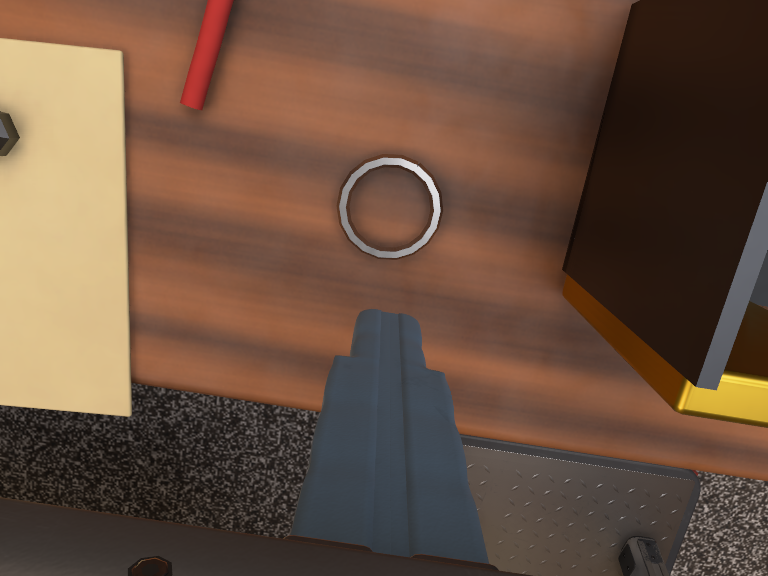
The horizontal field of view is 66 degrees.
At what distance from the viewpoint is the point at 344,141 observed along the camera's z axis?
27.1cm

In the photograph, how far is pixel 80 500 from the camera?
123.7cm

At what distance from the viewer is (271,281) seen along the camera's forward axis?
0.953 feet

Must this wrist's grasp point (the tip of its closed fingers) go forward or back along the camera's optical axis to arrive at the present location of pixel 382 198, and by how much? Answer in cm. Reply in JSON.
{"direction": "forward", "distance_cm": 7.1}

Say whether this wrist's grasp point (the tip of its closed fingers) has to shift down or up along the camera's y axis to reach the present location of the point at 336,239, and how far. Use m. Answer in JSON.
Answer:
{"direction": "up", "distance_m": 0.043}

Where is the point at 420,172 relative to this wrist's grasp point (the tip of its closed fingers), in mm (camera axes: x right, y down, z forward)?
(17, -72, 61)

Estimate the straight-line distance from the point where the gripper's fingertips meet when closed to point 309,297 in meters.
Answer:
0.094

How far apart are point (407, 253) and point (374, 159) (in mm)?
46

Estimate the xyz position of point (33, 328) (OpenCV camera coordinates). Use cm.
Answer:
(-17.5, 2.0, 29.5)

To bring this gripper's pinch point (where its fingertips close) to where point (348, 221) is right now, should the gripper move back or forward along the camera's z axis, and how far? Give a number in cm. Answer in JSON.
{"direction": "forward", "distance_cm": 6.8}

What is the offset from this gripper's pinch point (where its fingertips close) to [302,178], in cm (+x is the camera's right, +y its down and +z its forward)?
(-3.8, -7.1, 6.9)

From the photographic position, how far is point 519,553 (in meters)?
1.041

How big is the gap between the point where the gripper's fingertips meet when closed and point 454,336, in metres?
0.098

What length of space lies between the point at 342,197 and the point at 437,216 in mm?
45

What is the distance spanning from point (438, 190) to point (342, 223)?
0.154 ft

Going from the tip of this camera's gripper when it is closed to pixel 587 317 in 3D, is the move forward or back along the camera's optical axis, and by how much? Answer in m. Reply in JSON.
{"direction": "forward", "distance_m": 0.039}

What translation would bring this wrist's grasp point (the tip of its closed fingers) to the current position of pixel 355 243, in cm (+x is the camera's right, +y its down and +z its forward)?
(-1.3, -4.1, 7.1)

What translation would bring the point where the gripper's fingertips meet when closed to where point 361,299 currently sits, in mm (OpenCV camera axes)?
(-11, -14, 85)

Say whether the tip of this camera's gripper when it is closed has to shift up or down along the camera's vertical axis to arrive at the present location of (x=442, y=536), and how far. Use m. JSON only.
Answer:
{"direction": "down", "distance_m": 0.021}

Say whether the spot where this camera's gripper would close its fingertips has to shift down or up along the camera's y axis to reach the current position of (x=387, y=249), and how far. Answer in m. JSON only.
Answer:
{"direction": "up", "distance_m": 0.038}
